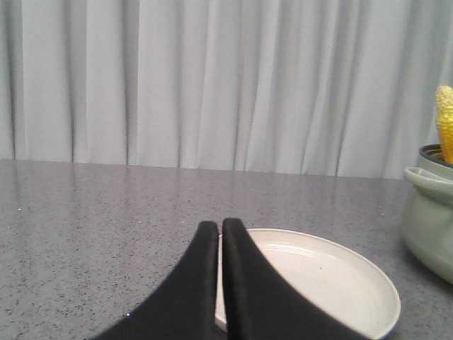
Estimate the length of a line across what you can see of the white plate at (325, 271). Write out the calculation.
True span ≈ 17.8 cm
Opposite edges: (261, 228), (397, 319)
Span in pixels = √((397 - 261)² + (319 - 228)²) = 164 px
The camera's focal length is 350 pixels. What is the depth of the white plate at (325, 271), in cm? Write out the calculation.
Distance from the camera = focal length · true span / span in pixels = 350 · 17.8 / 164 = 38.0 cm
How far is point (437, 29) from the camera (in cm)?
75.6
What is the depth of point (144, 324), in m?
0.062
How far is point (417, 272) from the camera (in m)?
0.409
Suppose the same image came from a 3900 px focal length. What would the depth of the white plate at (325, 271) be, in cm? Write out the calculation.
Distance from the camera = focal length · true span / span in pixels = 3900 · 17.8 / 164 = 423.3 cm
